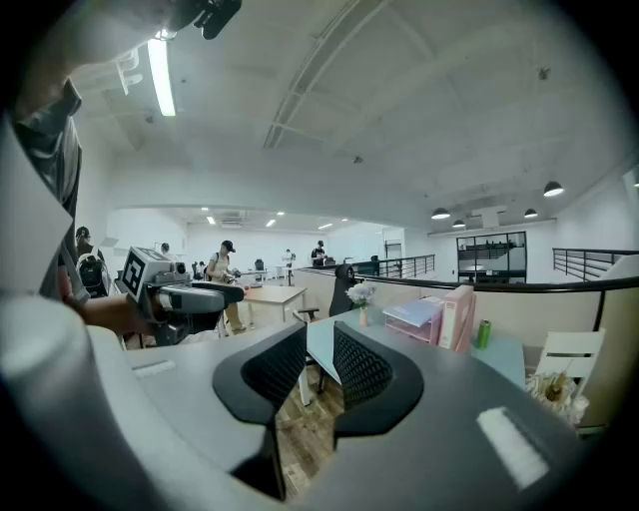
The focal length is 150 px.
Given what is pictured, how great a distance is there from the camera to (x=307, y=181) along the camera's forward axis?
2965 millimetres

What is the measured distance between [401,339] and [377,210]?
4297 millimetres

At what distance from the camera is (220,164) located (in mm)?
2118

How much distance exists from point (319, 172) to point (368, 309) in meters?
2.925

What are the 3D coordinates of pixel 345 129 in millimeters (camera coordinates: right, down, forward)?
(477, -2271, 2379)

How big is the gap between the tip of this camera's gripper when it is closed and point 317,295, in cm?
211.7

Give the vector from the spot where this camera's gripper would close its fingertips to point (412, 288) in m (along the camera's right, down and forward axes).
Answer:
(0.714, 0.255, 0.921)

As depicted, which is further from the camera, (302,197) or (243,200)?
(302,197)

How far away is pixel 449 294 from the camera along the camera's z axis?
1.512 ft

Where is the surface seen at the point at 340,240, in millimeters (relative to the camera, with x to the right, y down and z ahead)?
(843, -374, 6205)

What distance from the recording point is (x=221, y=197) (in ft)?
7.017

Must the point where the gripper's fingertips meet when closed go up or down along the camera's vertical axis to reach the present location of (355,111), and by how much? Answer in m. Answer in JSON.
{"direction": "up", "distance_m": 2.388}

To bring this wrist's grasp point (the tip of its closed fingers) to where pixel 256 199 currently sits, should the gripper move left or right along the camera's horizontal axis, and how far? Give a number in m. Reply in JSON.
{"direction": "left", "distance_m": 1.139}

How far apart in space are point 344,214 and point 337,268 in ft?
7.246

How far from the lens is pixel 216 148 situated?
203.6 centimetres

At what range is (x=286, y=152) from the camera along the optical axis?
2.699m

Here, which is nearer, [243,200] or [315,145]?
[243,200]

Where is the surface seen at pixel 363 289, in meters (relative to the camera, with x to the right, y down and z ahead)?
(0.262, 0.250, 0.875)

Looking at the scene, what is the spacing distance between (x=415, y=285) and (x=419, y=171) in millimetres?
3829

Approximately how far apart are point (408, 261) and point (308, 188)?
4.569m

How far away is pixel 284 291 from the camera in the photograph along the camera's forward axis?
2.048m

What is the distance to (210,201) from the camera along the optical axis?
2.038 m

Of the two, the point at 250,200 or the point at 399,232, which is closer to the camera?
the point at 250,200

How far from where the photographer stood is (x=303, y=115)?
2.052 metres

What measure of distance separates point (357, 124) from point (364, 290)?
2927mm

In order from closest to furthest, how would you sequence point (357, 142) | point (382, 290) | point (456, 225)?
point (382, 290) < point (357, 142) < point (456, 225)

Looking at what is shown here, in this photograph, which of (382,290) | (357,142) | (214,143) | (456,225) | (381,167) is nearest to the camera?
(382,290)
